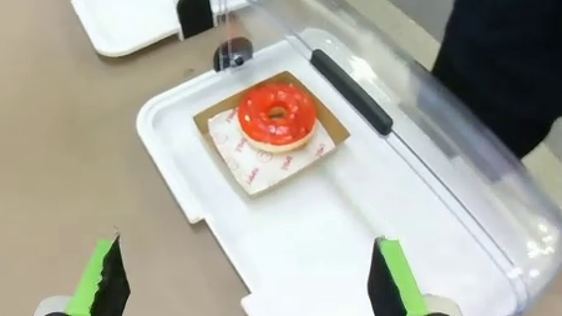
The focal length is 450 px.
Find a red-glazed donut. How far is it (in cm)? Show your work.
Position in the image: (276, 111)
Opposite edges: (239, 117), (315, 117)
Size in pixels = 315 - 239 = 76 px
Real size: about 9.0 cm
Depth = focal length * real size / size in pixels = 450 * 9.0 / 76 = 53.3 cm
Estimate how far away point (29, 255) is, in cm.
47.5
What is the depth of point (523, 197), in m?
0.288
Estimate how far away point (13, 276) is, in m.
0.459
